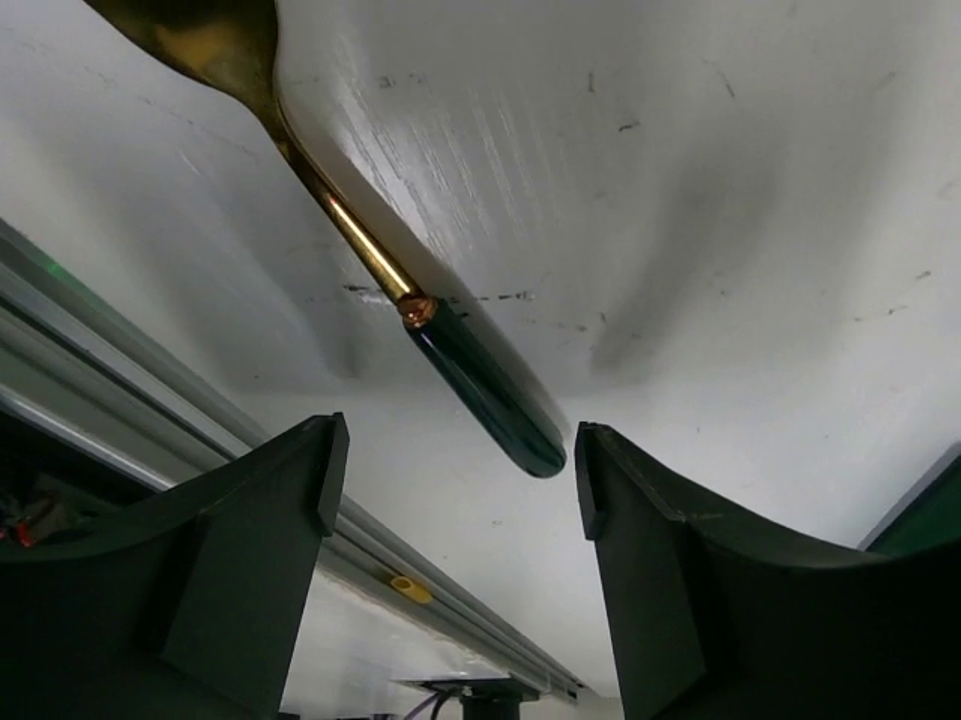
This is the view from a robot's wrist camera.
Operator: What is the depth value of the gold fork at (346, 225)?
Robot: 10.7 centimeters
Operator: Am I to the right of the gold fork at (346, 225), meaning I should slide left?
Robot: yep
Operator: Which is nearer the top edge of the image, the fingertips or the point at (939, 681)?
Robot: the fingertips
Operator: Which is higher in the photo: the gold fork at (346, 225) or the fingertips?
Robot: the gold fork at (346, 225)
